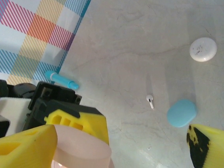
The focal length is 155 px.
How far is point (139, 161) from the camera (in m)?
0.347
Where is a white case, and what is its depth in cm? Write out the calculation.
Position in the image: (203, 49)
Edge pixels: (203, 37), (203, 61)
Size in pixels = 61 - 37 = 24 px
True size ≈ 4.9 cm
Depth = focal length * true size / size in pixels = 155 * 4.9 / 24 = 31.6 cm
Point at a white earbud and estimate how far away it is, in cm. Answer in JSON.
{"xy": [150, 101], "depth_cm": 35.5}
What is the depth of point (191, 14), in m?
0.356
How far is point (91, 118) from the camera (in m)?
0.143
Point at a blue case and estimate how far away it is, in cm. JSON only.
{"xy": [181, 113], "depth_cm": 29.1}
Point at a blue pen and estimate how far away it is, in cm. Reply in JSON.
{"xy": [62, 80], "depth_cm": 59.5}
